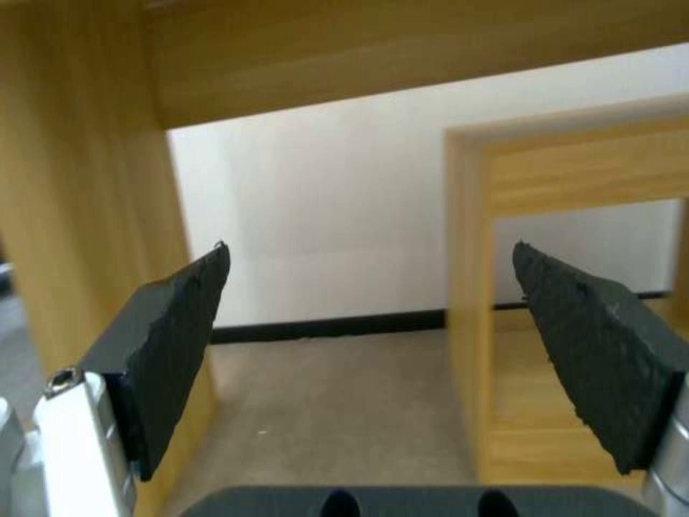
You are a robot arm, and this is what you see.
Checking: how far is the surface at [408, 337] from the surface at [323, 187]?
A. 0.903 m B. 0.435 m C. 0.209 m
B
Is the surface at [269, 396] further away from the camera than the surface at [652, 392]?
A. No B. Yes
B
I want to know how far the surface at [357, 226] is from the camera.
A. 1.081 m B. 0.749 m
A
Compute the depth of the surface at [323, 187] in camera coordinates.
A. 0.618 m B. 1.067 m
B
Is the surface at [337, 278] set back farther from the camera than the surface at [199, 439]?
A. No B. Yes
B
